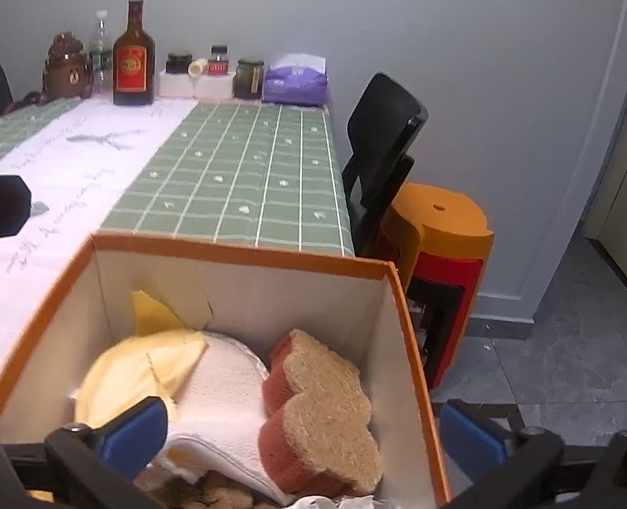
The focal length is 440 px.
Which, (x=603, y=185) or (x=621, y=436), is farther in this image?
(x=603, y=185)

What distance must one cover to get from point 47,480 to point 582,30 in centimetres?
140.6

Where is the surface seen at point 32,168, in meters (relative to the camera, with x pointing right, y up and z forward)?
(-0.457, 0.151, 0.622)

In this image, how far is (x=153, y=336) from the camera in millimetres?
309

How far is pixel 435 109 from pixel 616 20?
658mm

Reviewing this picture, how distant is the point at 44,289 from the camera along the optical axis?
0.396 m

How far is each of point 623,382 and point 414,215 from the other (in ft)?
4.080

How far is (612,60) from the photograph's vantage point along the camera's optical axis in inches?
39.91

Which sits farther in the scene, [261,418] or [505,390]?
[505,390]

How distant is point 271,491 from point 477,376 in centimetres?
133.4

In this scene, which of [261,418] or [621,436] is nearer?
[621,436]

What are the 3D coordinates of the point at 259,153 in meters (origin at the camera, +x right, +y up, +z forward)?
(-0.092, 0.173, 0.750)

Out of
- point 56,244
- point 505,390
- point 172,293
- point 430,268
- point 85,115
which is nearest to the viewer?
point 172,293

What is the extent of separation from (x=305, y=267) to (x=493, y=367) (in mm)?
1351

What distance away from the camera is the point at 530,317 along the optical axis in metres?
1.545

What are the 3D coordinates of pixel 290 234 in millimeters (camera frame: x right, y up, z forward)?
(-27, 24, 537)

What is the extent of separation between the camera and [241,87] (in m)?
1.034

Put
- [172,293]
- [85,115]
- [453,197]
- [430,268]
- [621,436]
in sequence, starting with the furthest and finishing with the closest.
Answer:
1. [453,197]
2. [430,268]
3. [85,115]
4. [172,293]
5. [621,436]

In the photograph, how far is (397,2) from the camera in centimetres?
98.0

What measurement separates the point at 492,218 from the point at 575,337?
76.2cm

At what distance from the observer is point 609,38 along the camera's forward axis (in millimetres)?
988

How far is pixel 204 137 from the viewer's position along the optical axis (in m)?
0.795

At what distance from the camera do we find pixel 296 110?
39.88 inches
